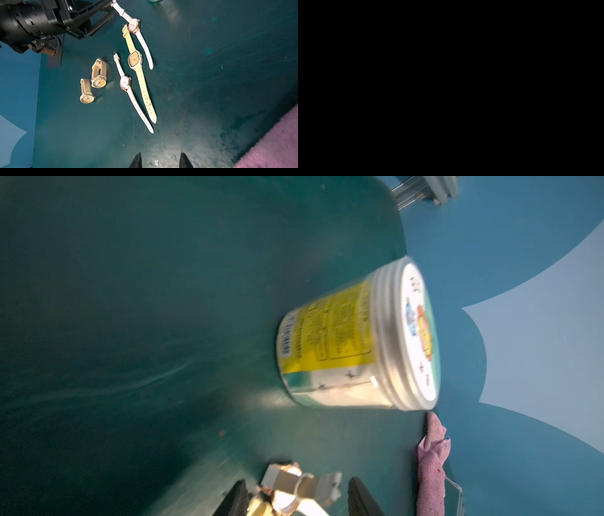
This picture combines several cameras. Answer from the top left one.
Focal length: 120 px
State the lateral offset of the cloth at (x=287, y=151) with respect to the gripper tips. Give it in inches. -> right 4.9 in
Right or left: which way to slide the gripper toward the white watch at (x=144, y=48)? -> left
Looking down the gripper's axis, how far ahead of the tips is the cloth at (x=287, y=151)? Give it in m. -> approx. 0.016 m
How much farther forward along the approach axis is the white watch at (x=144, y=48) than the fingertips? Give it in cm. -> approx. 19.6 cm
